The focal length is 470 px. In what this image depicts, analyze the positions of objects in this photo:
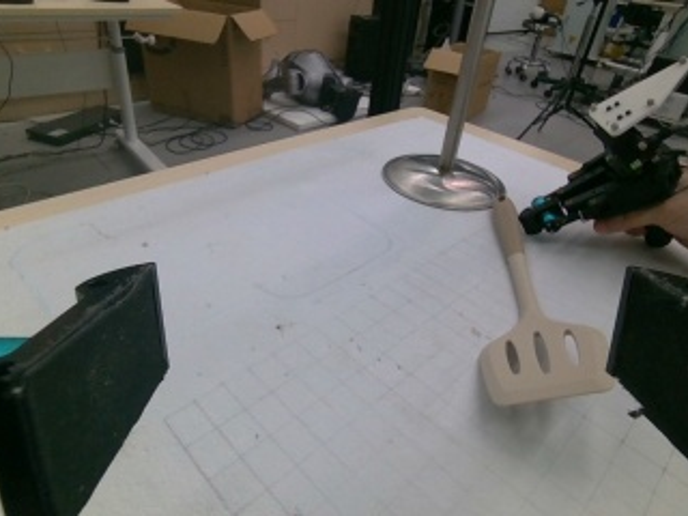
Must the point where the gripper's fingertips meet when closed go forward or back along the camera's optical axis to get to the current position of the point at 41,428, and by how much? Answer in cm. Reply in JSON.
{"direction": "back", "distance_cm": 5.9}

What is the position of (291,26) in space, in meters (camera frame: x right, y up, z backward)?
(-0.329, 1.442, -2.898)

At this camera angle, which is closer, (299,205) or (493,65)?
(299,205)

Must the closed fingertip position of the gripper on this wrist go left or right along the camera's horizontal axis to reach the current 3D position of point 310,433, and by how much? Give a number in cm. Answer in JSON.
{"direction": "left", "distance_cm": 2.8}

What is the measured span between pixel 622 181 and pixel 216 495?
0.418 m

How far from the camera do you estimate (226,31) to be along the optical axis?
2084 mm

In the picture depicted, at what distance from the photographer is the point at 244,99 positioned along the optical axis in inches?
92.27

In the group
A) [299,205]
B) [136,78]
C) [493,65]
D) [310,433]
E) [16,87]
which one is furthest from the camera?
[493,65]

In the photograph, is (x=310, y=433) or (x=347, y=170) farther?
(x=347, y=170)

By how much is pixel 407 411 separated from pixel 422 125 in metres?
0.546

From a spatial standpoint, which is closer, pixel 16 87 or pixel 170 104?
pixel 16 87

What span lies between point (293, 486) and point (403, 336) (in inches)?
5.39

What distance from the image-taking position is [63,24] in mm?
1916

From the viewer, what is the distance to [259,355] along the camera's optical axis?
0.313m

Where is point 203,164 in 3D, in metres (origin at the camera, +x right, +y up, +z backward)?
(-0.166, 0.110, -0.547)

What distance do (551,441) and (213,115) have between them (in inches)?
92.51

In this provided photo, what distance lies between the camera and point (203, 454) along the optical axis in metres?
0.251

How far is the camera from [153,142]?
2.100 metres

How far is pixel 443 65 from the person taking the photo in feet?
8.769

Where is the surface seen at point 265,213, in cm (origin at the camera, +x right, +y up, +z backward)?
(-7.8, 4.4, -46.5)

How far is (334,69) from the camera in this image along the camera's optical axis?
263.2cm

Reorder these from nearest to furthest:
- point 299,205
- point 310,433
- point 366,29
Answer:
point 310,433 < point 299,205 < point 366,29

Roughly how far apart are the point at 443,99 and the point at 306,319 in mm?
2658

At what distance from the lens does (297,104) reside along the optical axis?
2.642 m

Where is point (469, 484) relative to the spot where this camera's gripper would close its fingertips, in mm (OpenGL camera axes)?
(59, -116, -139)

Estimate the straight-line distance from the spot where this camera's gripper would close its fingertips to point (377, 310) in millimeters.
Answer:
251

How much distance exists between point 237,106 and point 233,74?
0.533 feet
